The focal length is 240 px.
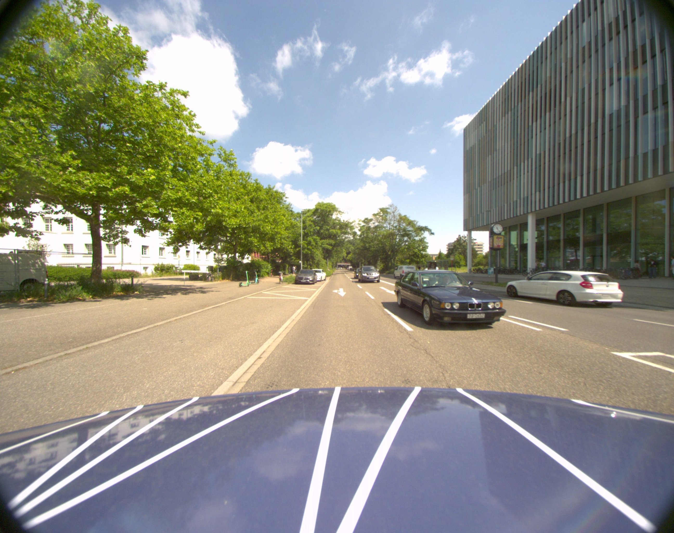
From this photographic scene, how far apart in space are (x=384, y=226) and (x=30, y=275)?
55.2m

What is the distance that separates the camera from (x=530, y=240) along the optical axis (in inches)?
1201

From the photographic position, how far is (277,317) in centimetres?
793

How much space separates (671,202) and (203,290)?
128 ft

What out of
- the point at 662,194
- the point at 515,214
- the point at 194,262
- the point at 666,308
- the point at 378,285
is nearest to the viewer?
the point at 666,308

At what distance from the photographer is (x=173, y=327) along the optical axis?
262 inches

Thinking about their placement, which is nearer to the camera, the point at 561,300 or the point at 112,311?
the point at 112,311

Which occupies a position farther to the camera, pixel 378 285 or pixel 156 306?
pixel 378 285

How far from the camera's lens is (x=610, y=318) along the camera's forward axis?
7.68 meters

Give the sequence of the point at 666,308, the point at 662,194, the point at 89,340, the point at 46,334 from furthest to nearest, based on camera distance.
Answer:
the point at 662,194, the point at 666,308, the point at 46,334, the point at 89,340

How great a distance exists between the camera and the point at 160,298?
455 inches

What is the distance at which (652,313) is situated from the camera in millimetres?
8786

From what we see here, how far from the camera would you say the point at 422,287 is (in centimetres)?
837

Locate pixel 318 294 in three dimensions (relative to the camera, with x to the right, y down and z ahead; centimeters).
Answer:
(-130, 161, 1528)

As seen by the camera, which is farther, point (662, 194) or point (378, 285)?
point (662, 194)

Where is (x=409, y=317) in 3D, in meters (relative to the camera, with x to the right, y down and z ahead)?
(2.35, 1.59, 7.87)

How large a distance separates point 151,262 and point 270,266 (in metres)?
15.6

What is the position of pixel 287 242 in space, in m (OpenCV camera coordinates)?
(-7.32, -3.77, 34.23)

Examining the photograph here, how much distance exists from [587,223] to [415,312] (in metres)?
34.7

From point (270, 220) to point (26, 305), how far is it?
15.9 meters

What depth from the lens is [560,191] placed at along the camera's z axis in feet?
84.2

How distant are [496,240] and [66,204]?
2758 centimetres

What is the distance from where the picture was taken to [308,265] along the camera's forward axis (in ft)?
108
